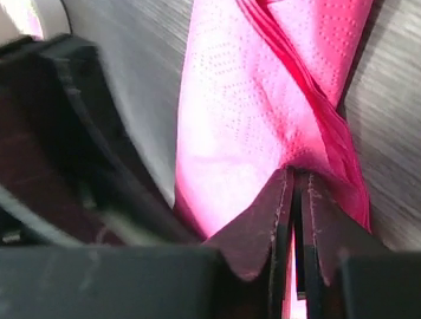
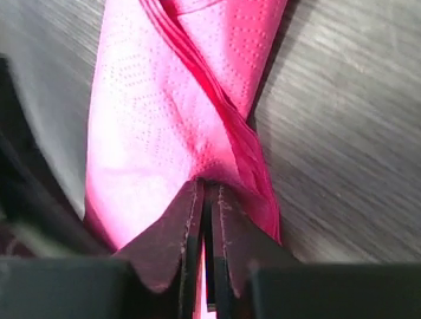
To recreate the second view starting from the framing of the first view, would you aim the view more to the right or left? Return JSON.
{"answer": "right"}
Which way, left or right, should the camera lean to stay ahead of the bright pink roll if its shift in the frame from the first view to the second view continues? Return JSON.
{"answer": "left"}
